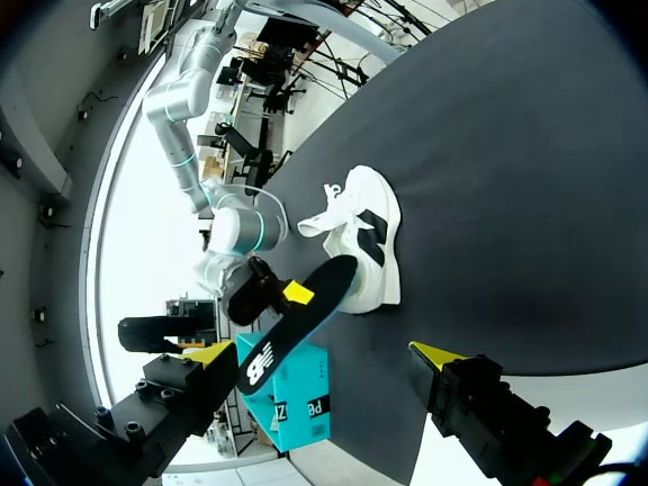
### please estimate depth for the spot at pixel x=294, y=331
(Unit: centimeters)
29.0 centimeters

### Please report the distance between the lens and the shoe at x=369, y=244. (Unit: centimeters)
39.5 centimeters

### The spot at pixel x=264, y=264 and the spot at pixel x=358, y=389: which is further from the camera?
the spot at pixel x=358, y=389

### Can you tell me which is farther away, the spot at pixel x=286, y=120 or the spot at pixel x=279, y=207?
the spot at pixel x=286, y=120

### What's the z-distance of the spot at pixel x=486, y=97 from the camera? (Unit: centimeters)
27.0 centimeters

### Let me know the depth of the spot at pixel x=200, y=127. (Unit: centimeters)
334.7 centimeters

